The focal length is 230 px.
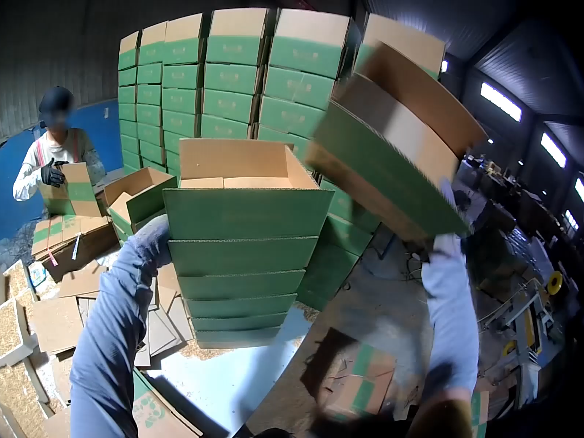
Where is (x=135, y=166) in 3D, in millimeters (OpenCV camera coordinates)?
(-791, -271, 920)

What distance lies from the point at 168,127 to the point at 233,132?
0.319 meters

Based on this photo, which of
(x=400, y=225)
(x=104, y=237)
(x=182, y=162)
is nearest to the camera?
(x=400, y=225)

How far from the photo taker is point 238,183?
1.531ft

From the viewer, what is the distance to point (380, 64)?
28.2 cm

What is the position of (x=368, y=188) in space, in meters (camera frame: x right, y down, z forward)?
(0.117, -0.045, 0.323)

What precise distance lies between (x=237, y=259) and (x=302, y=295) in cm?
52.7

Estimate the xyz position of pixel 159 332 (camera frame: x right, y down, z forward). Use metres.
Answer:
(-0.418, 0.378, 0.571)

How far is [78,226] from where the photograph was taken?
2.109 ft

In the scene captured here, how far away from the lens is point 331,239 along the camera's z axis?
0.701m

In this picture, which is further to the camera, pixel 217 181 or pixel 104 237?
pixel 104 237

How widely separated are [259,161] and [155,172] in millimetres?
637

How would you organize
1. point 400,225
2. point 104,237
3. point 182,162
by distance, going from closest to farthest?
1. point 400,225
2. point 182,162
3. point 104,237

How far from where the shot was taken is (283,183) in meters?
0.498

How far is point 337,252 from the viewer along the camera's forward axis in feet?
2.341

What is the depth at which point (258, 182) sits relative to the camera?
479 millimetres

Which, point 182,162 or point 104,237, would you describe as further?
point 104,237

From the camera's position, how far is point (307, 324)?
78.9 cm

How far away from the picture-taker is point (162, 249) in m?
0.289

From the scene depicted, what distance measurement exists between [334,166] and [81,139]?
4.062 feet

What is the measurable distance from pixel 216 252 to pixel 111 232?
74.9cm

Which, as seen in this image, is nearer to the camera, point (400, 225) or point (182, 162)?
point (400, 225)

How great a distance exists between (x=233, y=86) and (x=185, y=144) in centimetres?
28.4
